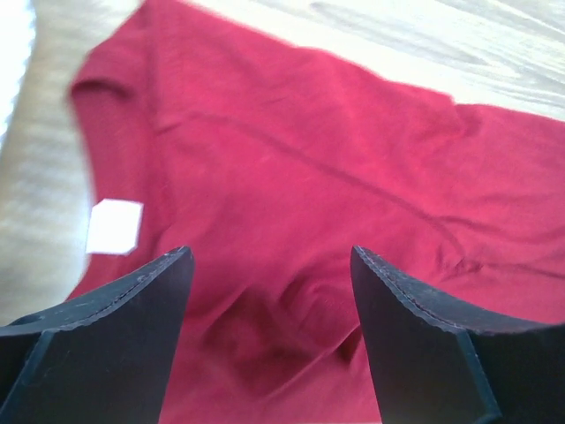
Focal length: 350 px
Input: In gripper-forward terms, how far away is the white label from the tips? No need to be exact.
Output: Still 0.03 metres.
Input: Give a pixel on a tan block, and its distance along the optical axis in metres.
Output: This image doesn't seem to have a tan block in it.
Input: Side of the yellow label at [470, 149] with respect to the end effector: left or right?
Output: This image doesn't seem to have a yellow label in it.
